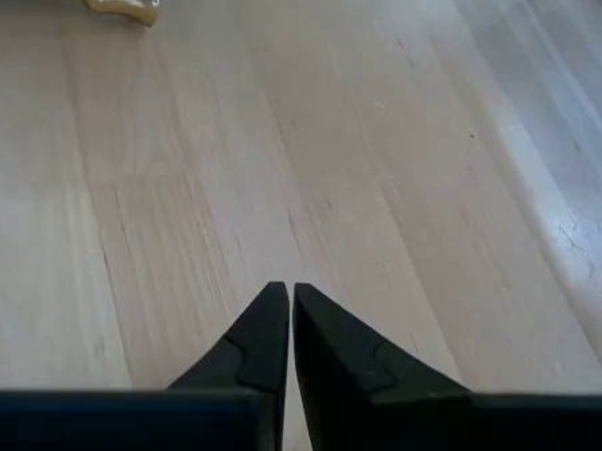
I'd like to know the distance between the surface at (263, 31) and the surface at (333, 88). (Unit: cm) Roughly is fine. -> Looks like 5 cm.
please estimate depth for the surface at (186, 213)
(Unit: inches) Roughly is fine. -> The surface at (186, 213) sits about 7 in away.
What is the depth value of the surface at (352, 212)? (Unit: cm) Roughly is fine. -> Close to 22 cm.
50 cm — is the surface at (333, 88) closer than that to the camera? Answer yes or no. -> yes
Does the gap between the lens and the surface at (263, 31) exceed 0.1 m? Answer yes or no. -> yes
